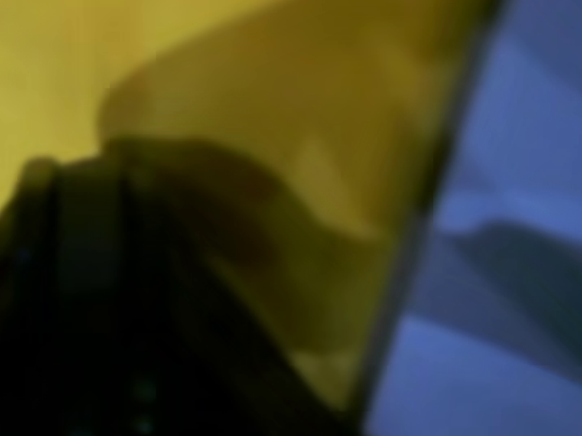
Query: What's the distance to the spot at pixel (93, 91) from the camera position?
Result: approx. 114 millimeters
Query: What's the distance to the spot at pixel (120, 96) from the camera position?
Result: approx. 112 millimeters
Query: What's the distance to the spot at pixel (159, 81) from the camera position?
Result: approx. 106 millimeters
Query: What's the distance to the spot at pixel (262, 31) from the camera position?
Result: approx. 93 millimeters
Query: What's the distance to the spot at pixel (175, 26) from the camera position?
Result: approx. 99 millimeters
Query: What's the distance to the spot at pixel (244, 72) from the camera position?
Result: approx. 98 millimeters
